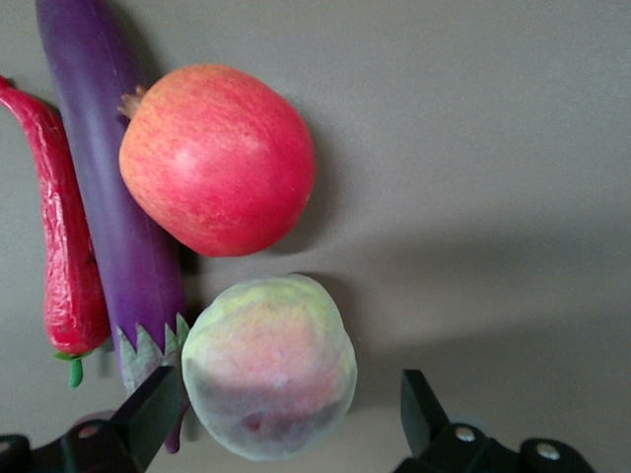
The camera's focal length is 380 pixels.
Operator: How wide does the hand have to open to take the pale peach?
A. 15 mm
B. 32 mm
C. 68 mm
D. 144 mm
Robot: C
